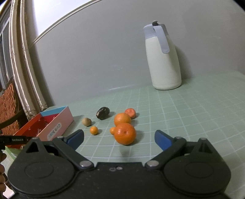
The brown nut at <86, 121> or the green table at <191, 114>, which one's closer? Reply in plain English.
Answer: That would be the green table.
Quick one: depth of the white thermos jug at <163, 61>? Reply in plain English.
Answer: I'd say 37.1cm.
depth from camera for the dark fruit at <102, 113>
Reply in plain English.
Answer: 33.3cm or so.
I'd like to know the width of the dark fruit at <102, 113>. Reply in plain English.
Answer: I'd say 3.2cm.
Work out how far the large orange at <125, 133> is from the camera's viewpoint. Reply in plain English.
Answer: Somewhere near 20.2cm.
